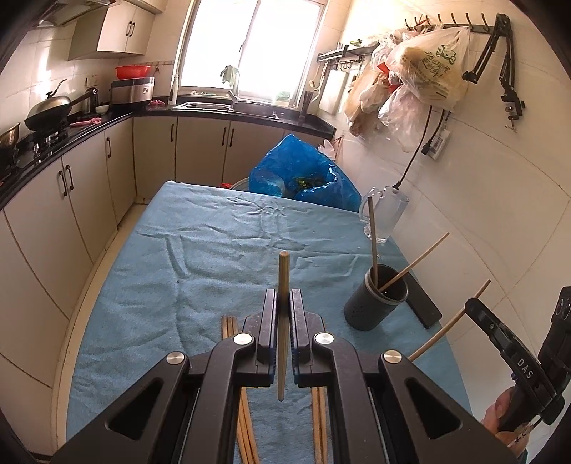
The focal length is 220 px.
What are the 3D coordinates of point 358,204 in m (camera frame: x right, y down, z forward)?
(0.306, -0.141, 0.851)

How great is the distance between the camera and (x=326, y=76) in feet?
4.543

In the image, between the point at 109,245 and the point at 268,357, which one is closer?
the point at 268,357

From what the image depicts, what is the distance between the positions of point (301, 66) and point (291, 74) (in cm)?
12.3

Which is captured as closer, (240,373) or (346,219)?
(240,373)

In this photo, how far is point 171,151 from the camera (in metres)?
1.313

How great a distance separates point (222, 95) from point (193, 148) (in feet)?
2.364

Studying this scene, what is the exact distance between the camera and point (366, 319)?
0.336 metres

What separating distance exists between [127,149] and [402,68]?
161.8 centimetres

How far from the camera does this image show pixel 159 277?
1.075ft

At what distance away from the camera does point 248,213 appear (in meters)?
0.538

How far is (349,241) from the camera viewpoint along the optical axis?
558 mm

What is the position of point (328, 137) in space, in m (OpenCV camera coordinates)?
(0.314, -0.715, 1.403)

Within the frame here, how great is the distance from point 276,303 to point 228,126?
1.449 meters

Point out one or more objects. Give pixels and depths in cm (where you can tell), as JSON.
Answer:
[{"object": "wooden chopstick", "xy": [283, 275]}, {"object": "blue plastic bag", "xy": [303, 178], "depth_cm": 89.9}, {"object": "dark round utensil holder", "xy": [375, 303], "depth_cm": 31.0}, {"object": "blue cloth", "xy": [214, 250], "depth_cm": 41.5}]

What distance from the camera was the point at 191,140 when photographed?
129.1 cm

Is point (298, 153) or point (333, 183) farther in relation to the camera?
point (298, 153)

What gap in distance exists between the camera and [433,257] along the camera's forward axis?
578 mm
